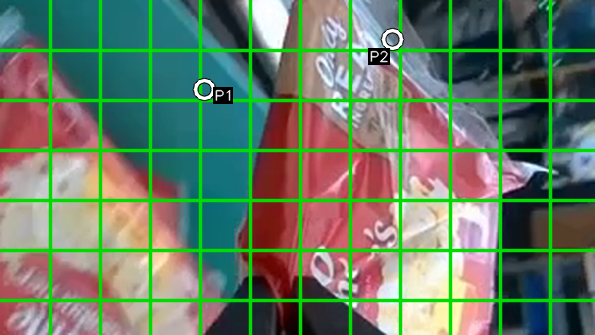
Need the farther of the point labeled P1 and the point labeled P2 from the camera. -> point labeled P1
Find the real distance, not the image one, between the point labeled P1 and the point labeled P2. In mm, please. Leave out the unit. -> 153
